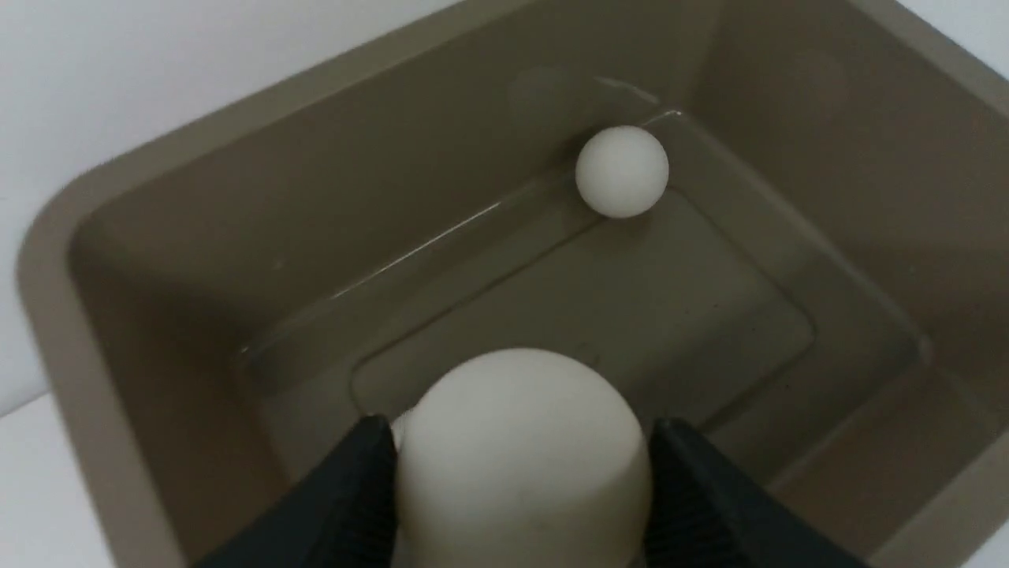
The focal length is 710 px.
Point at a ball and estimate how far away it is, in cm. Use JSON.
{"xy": [621, 170], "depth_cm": 30.2}
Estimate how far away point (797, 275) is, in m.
0.322
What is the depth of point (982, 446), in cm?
20.3
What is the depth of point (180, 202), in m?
0.227
